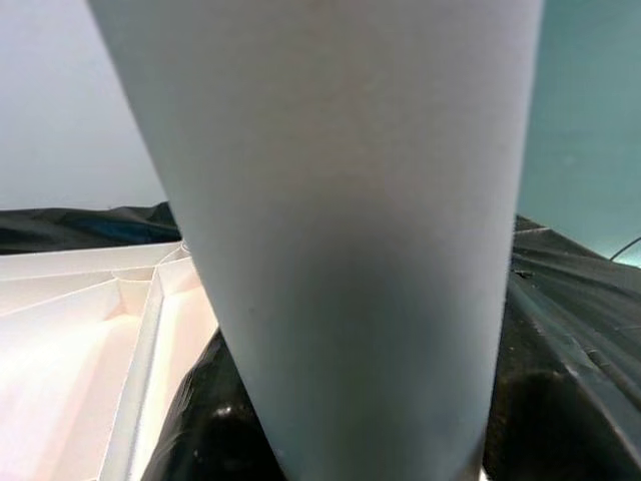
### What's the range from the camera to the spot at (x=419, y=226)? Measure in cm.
roughly 4.9 cm

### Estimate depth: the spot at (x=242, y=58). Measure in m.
roughly 0.041 m

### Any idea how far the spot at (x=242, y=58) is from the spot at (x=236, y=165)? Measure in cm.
roughly 1.1 cm

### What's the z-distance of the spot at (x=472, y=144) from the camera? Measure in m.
roughly 0.047 m

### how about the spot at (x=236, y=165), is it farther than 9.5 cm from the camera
no

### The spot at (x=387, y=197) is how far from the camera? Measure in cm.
roughly 4.7 cm

